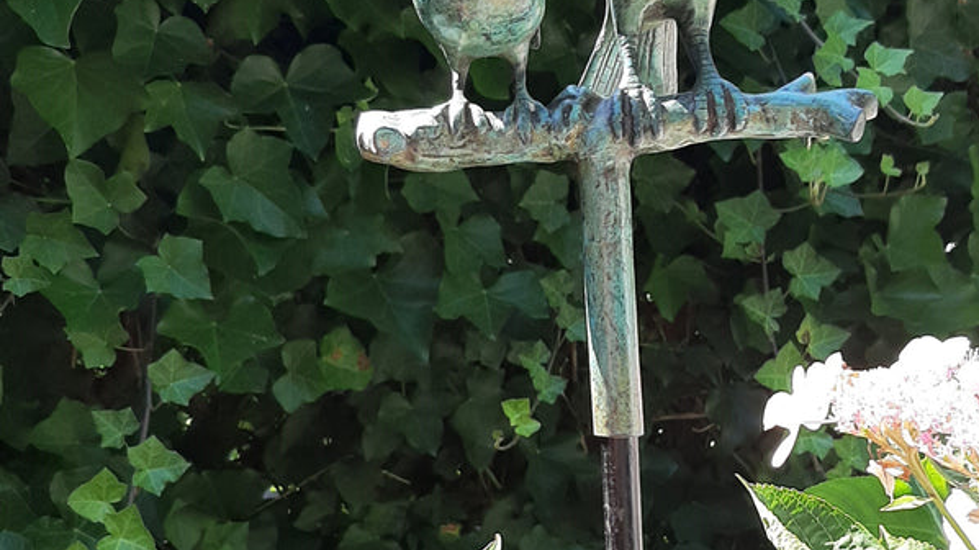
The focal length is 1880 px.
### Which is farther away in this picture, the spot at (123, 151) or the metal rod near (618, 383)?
The spot at (123, 151), by depth.

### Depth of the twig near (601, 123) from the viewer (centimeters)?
72.2 cm or so.

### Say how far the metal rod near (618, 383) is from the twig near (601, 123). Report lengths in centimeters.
Close to 10.3 cm.

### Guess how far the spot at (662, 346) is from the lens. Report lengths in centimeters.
Somewhere near 121.4 cm.

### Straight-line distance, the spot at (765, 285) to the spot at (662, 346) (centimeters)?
They're about 7.8 cm apart.

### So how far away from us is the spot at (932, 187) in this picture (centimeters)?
The spot at (932, 187) sits about 126.1 cm away.

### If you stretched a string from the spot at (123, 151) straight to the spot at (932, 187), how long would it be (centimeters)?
About 54.2 cm apart.

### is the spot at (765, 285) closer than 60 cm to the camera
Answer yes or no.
No.

